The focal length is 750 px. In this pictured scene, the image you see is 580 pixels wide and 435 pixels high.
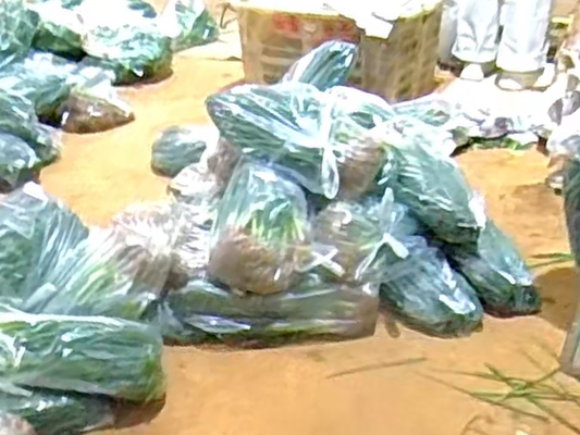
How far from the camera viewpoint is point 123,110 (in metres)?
2.471

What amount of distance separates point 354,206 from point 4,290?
688mm

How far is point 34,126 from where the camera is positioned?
2.149m

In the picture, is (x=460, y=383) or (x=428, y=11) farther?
(x=428, y=11)

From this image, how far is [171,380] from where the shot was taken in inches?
53.81

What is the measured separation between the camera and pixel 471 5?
2.713 metres

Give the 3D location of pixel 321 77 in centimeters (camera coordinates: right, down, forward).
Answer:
(8.9, -39.3, 211.4)

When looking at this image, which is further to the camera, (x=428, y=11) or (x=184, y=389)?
(x=428, y=11)

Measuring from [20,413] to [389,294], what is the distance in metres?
0.724

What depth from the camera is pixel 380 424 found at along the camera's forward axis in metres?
1.229

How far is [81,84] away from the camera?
96.13 inches

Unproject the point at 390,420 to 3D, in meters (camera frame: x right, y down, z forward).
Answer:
(0.163, 0.332, 1.231)

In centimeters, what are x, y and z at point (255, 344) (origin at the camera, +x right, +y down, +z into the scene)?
(-6.9, 25.2, 148.8)

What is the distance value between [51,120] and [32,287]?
108.1cm

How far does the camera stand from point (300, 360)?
4.619ft

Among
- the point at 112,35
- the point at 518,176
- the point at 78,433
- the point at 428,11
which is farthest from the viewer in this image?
the point at 112,35

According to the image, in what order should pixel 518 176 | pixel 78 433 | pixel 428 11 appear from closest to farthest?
pixel 78 433
pixel 518 176
pixel 428 11

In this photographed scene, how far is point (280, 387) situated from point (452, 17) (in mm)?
1883

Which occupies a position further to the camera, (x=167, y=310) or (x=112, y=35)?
(x=112, y=35)

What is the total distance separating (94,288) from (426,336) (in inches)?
25.60

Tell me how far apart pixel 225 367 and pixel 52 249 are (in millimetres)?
413

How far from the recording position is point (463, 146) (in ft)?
7.373

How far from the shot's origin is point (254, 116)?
5.106 feet
